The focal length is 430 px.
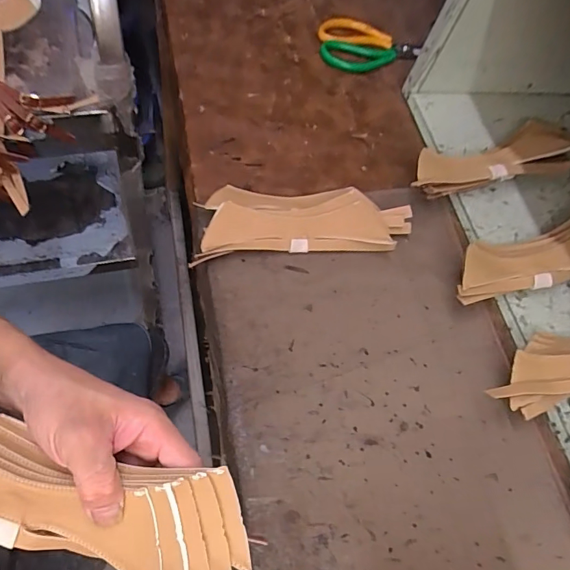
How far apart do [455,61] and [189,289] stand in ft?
2.293

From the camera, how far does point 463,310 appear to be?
0.473 meters

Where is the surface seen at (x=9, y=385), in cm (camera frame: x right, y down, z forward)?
(-17.8, 6.5, 24.5)

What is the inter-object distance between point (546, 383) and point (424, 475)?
13.8cm

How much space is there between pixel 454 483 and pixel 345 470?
0.096 m

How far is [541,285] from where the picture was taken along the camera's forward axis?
0.476m

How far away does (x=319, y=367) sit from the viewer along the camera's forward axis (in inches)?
15.89

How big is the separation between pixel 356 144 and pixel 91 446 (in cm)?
47.7

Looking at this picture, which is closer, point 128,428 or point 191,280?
point 128,428

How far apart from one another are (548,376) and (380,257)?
0.618 feet

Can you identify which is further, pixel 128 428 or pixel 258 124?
pixel 258 124

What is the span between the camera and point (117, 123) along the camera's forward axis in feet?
1.571

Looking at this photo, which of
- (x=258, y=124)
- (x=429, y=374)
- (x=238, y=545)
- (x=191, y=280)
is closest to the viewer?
(x=238, y=545)

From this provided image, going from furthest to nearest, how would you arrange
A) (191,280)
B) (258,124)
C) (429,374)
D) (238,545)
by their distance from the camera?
(191,280), (258,124), (429,374), (238,545)

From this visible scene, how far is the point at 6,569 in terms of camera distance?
1.146ft

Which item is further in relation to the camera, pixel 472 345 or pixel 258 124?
pixel 258 124

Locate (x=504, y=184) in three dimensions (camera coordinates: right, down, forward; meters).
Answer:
(0.248, -0.109, 0.562)

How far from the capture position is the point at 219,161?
514mm

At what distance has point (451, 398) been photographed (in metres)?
0.420

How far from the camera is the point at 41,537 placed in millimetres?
202

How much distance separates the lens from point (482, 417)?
1.363 feet

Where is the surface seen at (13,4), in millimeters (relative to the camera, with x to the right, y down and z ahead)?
(-284, -287, 444)

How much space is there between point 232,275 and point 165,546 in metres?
0.273
